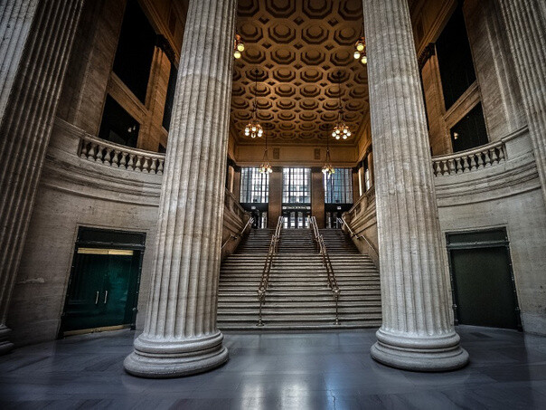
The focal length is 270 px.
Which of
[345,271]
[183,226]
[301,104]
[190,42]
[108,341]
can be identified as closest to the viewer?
[183,226]

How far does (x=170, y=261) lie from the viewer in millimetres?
3819

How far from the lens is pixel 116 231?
23.1 feet

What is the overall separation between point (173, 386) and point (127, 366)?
85 cm

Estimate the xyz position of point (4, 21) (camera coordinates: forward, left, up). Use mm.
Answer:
(5087, 4864, 3328)

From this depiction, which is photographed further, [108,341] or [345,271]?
[345,271]

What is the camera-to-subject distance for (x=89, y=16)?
771cm

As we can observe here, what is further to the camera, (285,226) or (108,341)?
(285,226)

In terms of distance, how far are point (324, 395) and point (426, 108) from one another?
12092 millimetres

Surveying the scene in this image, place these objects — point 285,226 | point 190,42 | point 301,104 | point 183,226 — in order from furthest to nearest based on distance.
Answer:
point 285,226 > point 301,104 > point 190,42 > point 183,226

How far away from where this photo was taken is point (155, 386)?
3.17m

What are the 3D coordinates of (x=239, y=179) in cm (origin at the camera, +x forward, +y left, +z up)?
(2044, 252, 191)

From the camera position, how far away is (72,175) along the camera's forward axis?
6375 mm

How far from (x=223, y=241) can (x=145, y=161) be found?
408 cm

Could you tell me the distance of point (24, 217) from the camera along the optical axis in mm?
5244

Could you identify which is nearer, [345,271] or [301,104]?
[345,271]

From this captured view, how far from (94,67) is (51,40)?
6.98 feet

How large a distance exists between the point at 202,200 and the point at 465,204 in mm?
7105

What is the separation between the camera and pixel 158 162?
7.82 metres

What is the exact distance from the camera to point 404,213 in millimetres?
4066

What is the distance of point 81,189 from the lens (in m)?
6.53

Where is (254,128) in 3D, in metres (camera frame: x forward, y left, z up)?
(12.42, 0.83, 3.48)

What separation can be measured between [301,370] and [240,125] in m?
17.7
